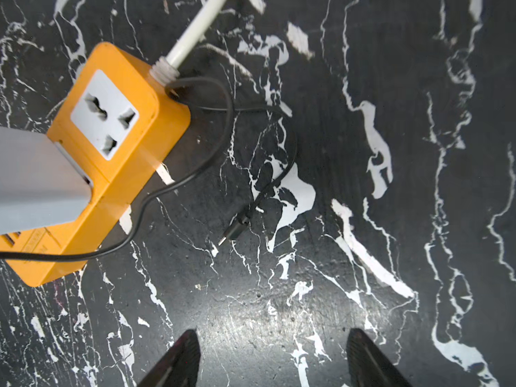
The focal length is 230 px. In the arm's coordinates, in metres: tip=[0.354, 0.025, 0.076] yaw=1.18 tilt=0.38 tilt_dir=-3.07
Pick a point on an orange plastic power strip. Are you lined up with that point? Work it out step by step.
Orange plastic power strip: pixel (114, 171)
Where the gripper would land: (292, 277)
Gap right in the image ≈ -0.105 m
Gap up in the image ≈ 0.065 m
Image right, in the arm's axes = (cos(yaw), sin(yaw)) = (cos(1.18), sin(1.18)) = (0.381, 0.925)
Image up, in the arm's axes = (-sin(yaw), cos(yaw)) = (-0.925, 0.381)
Move = gap right × image right + gap up × image up = -0.105 × (0.381, 0.925) + 0.065 × (-0.925, 0.381) = (-0.100, -0.072) m
Goal = tip + move = (0.354, 0.025) + (-0.100, -0.072) = (0.254, -0.047) m
Distance to move = √((-0.100)² + (-0.072)²) = 0.123 m
Lined up (within 0.02 m)? 0.123 ≥ 0.02, so no
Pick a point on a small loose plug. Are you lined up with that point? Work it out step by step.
Small loose plug: pixel (234, 231)
Where the gripper would land: (292, 277)
Gap right in the image ≈ -0.039 m
Gap up in the image ≈ 0.029 m
Image right, in the arm's axes = (cos(yaw), sin(yaw)) = (cos(1.18), sin(1.18)) = (0.381, 0.925)
Image up, in the arm's axes = (-sin(yaw), cos(yaw)) = (-0.925, 0.381)
Move = gap right × image right + gap up × image up = -0.039 × (0.381, 0.925) + 0.029 × (-0.925, 0.381) = (-0.042, -0.025) m
Goal = tip + move = (0.354, 0.025) + (-0.042, -0.025) = (0.312, 0.000) m
Distance to move = √((-0.042)² + (-0.025)²) = 0.049 m
Lined up (within 0.02 m)? 0.049 ≥ 0.02, so no
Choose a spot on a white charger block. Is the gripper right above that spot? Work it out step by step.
White charger block: pixel (7, 171)
Where the gripper would land: (292, 277)
Gap right in the image ≈ -0.126 m
Gap up in the image ≈ 0.065 m
Image right, in the arm's axes = (cos(yaw), sin(yaw)) = (cos(1.18), sin(1.18)) = (0.381, 0.925)
Image up, in the arm's axes = (-sin(yaw), cos(yaw)) = (-0.925, 0.381)
Move = gap right × image right + gap up × image up = -0.126 × (0.381, 0.925) + 0.065 × (-0.925, 0.381) = (-0.108, -0.092) m
Goal = tip + move = (0.354, 0.025) + (-0.108, -0.092) = (0.246, -0.067) m
Distance to move = √((-0.108)² + (-0.092)²) = 0.142 m
Lined up (within 0.02 m)? 0.142 ≥ 0.02, so no
